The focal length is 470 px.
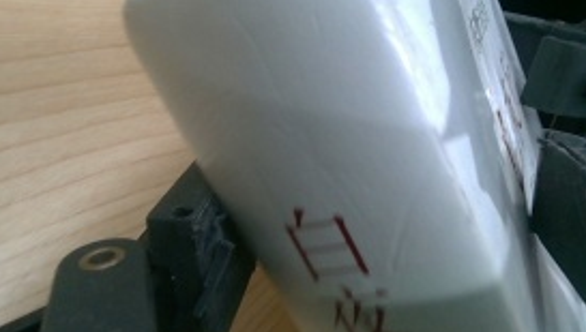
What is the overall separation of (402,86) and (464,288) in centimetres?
3.4

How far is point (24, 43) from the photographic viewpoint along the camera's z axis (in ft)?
0.54

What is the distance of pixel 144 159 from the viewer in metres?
0.17

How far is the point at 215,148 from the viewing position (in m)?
0.08

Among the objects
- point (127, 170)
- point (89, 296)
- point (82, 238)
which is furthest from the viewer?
point (127, 170)

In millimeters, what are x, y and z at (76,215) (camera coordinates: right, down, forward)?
(-62, 14, 144)

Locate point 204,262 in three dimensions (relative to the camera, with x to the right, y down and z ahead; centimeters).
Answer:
(-1.3, 1.5, 7.5)

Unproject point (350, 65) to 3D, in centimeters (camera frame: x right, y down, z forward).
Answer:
(0.8, -1.4, 6.4)

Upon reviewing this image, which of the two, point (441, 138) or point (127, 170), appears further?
point (127, 170)

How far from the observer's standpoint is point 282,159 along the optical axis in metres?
0.07

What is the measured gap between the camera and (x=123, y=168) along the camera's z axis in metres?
0.16

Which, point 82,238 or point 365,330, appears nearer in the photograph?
point 365,330

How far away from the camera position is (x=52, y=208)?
14.1 cm

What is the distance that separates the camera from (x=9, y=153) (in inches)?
5.61

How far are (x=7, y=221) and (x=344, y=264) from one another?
0.326 feet

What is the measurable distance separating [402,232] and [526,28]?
0.489 feet

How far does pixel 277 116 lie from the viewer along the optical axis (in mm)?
70

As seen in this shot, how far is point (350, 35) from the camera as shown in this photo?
63mm

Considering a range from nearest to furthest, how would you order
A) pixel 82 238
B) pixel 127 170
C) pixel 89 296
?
pixel 89 296 → pixel 82 238 → pixel 127 170

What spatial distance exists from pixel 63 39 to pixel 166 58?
0.12 m

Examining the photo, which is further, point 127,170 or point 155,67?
point 127,170

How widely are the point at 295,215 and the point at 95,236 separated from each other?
0.288 feet
